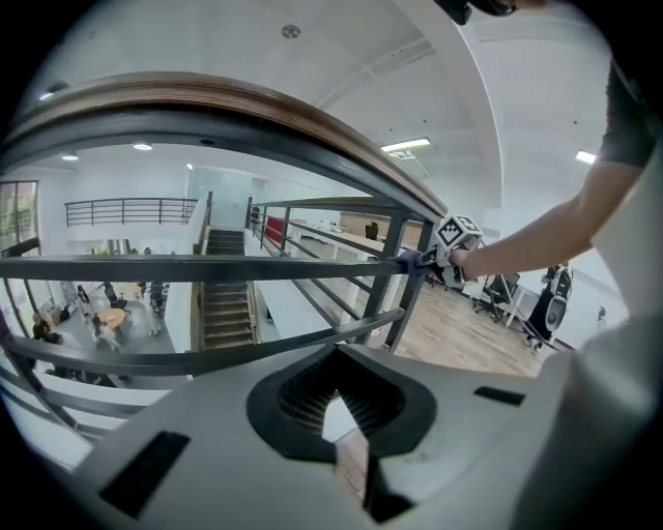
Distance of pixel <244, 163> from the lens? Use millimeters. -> Somewhere near 4531 mm.
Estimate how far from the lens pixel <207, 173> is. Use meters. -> 4.883 m or so.
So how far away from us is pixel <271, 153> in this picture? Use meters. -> Maybe 0.182 m.
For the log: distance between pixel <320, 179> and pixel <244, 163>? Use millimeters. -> My estimate is 3053 mm.
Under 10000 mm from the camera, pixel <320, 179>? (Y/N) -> Y
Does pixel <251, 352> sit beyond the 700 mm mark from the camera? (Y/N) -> N
